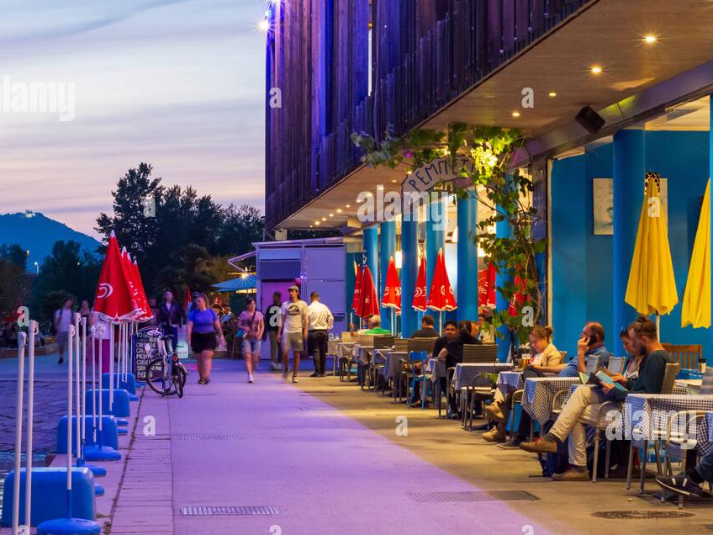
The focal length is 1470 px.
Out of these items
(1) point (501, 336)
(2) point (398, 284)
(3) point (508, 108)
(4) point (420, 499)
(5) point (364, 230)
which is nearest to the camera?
(4) point (420, 499)

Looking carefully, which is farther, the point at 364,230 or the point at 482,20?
the point at 364,230

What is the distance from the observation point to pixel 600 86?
52.2 feet

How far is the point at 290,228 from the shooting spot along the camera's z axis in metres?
51.6

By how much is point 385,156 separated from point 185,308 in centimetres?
4077

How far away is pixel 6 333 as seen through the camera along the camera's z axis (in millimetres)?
51949

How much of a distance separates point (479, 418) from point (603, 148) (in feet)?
13.6

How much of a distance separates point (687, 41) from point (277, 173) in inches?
1448

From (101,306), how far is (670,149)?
8207 mm

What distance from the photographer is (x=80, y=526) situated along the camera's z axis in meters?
9.44

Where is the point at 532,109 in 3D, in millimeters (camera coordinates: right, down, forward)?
(2178, -1950, 18087)

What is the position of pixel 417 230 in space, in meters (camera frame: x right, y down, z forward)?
(1.34, -0.82, 32.28)

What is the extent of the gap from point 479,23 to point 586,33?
3.39 metres

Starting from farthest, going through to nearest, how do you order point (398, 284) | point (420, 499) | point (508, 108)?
point (398, 284) > point (508, 108) > point (420, 499)

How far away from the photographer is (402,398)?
24630mm

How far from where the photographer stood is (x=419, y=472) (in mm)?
13656

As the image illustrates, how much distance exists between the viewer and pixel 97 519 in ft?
33.6

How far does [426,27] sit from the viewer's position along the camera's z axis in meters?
20.2

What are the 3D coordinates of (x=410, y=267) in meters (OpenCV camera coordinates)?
(1.20, 0.01, 32.39)

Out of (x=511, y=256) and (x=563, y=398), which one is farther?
(x=511, y=256)

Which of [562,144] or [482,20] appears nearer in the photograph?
[482,20]

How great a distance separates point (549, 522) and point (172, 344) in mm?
19856

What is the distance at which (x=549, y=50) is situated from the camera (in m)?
13.6
